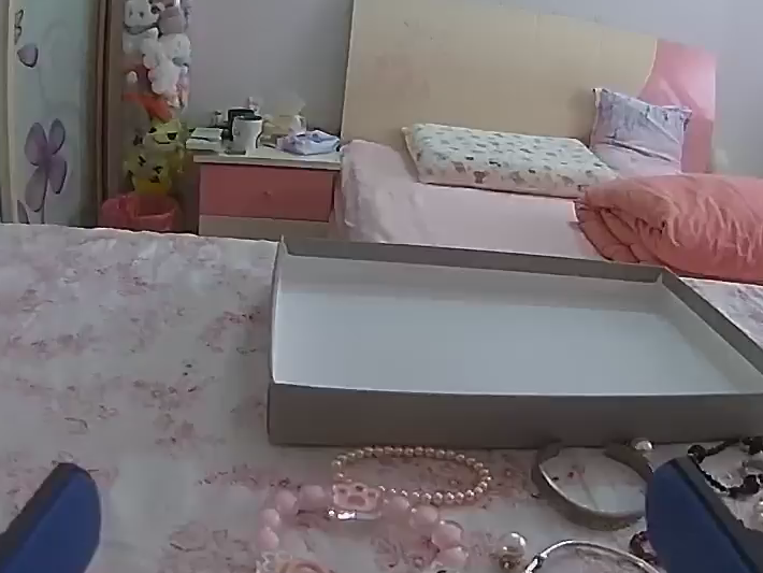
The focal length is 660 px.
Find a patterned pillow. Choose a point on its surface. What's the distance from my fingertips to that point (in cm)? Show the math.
Where the fingertips would meet: at (374, 459), depth: about 13.1 cm
Patterned pillow: at (452, 155), depth: about 198.2 cm
Forward = object depth - fingertip depth = 198.2 - 13.1 = 185.1 cm
Right of the fingertips: about 23.5 cm
Down from the fingertips: about -43.6 cm
Total distance = sqrt(forward^2 + right^2 + down^2) = sqrt(185.1^2 + 23.5^2 + (-43.6)^2) = 191.6 cm
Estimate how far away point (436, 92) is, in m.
2.287
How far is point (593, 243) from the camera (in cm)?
167.2
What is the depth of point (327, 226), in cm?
215.6
